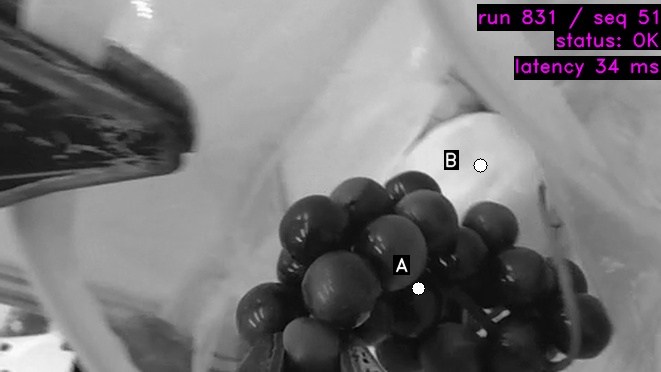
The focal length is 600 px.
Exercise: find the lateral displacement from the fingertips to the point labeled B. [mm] Should be 69 mm to the right.
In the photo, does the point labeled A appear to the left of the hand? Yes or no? No
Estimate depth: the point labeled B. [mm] Somewhere near 250 mm.
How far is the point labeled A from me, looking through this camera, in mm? It's 151 mm away.
